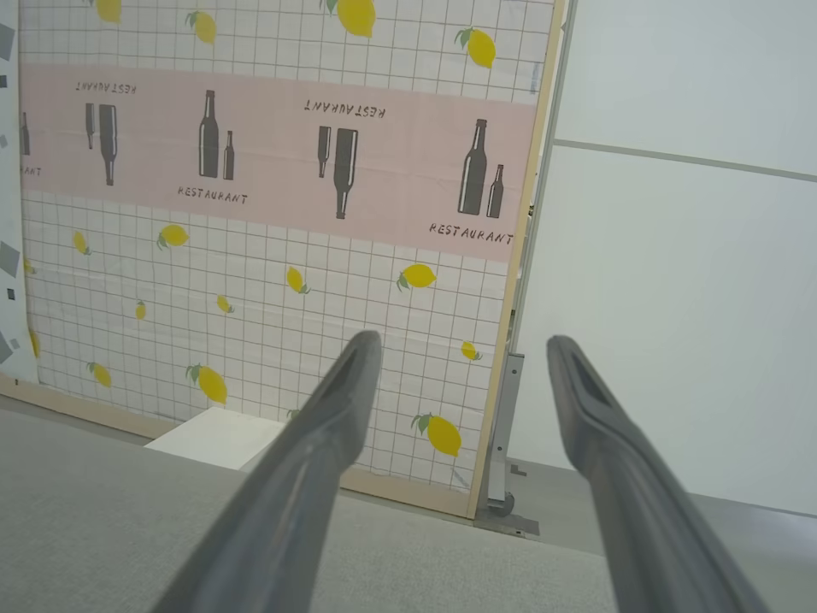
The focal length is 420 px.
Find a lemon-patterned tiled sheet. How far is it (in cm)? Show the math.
Location: (193, 309)
Edge pixels: (236, 410), (267, 225)
Size in the image = sqrt((267 - 236)**2 + (410 - 225)**2) = 188 px
Actual size ~ 46.4 cm
Depth = focal length * actual size / size in the image = 420 * 46.4 / 188 = 103.7 cm
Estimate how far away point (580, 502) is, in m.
1.104
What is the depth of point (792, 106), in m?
0.874
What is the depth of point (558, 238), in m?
0.998
